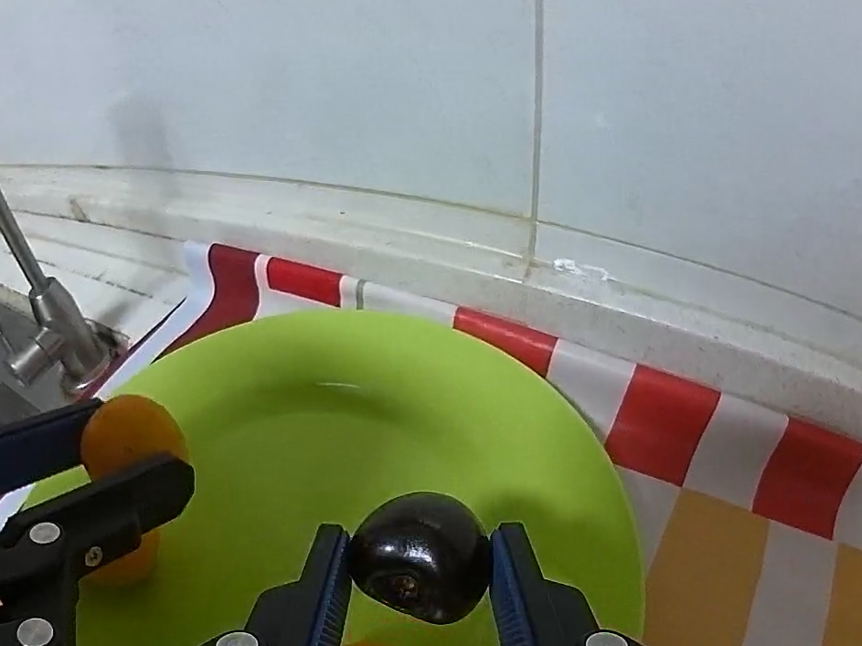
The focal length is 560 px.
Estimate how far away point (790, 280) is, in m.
0.162
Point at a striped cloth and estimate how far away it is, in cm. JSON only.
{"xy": [823, 582], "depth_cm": 15.4}
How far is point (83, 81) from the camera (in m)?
0.249
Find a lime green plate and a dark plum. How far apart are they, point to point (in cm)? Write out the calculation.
Lime green plate: pixel (265, 398), depth ≈ 21.9 cm
Dark plum: pixel (420, 556), depth ≈ 10.8 cm
Offset across the image ≈ 6.8 cm
Depth offset = 21.9 − 10.8 = 11.1 cm
Distance = √(offset across the image² + depth offset²) = √(6.8² + 11.1²) = 13.0 cm
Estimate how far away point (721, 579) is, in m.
0.162
